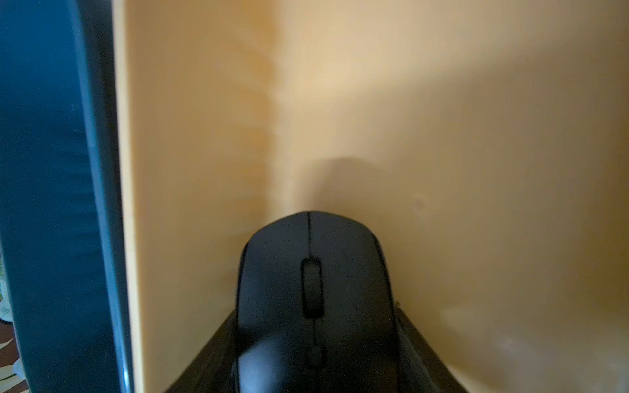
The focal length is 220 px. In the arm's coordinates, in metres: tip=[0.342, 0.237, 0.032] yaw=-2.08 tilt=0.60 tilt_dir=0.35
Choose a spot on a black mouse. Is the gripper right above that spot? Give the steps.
Black mouse: at (313, 272)
Spot straight below the gripper: (314, 321)
Error right in the picture ≈ 0.008 m
Error up in the picture ≈ 0.027 m
Picture right, in the arm's axes = (cos(yaw), sin(yaw)) = (cos(-2.08), sin(-2.08)) = (-0.487, -0.873)
Picture up, in the arm's axes = (-sin(yaw), cos(yaw)) = (0.873, -0.487)
Move = error right × picture right + error up × picture up = 0.008 × (-0.487, -0.873) + 0.027 × (0.873, -0.487) = (0.020, -0.020) m
New position = tip + move = (0.342, 0.237) + (0.020, -0.020) = (0.362, 0.217) m
Length of the move = √(0.020² + (-0.020)²) = 0.028 m
Lined up (within 0.02 m)? 0.028 ≥ 0.02, so no
